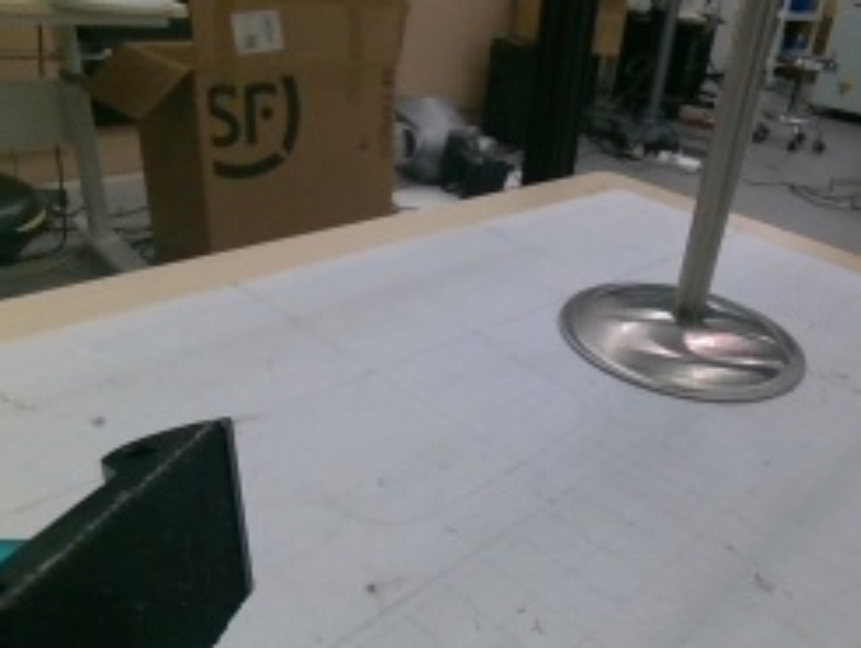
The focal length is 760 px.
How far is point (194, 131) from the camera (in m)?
1.510
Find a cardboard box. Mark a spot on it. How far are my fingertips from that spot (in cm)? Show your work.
Where the fingertips would meet: at (597, 460), depth ≈ 11.4 cm
Cardboard box: at (257, 103), depth ≈ 156.9 cm
Ahead = object depth - fingertip depth = 156.9 - 11.4 = 145.5 cm
Right of the fingertips ≈ -58.1 cm
Down from the fingertips ≈ -64.4 cm
Straight-line distance = √(ahead² + right² + down²) = √(145.5² + (-58.1)² + (-64.4)²) = 169.4 cm
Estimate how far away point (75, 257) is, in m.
1.875
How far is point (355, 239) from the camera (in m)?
0.551
